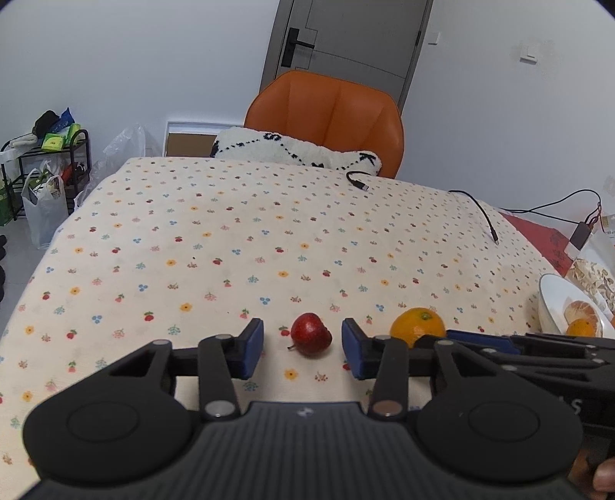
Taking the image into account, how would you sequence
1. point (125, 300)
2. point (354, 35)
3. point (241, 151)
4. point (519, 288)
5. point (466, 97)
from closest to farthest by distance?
point (125, 300), point (519, 288), point (241, 151), point (466, 97), point (354, 35)

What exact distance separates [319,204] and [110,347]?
272mm

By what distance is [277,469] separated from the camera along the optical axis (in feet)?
0.137

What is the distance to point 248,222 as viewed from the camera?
0.274 m

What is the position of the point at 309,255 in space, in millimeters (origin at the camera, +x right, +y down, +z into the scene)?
(4, -1, 253)

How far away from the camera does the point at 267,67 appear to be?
4.207 feet

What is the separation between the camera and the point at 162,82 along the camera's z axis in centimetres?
118.4

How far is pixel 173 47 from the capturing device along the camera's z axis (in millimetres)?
1080

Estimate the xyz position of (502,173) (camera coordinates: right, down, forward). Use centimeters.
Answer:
(81.7, -34.4, 94.1)

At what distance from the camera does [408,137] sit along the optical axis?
1.545 m

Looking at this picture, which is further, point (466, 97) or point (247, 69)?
point (247, 69)

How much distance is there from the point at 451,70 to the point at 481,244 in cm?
133.6

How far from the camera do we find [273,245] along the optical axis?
25.4 cm

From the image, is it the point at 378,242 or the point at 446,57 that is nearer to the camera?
the point at 378,242

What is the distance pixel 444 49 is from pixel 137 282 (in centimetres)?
176.1

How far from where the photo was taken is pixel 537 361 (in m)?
0.082

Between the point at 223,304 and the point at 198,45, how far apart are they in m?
1.551

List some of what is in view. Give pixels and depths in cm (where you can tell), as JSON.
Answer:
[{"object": "plate", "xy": [547, 304]}, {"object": "matt flowered cloth", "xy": [238, 246], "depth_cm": 24.1}, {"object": "chair", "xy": [326, 115], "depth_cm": 81.9}, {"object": "red fruit", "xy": [311, 334], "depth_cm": 16.1}]
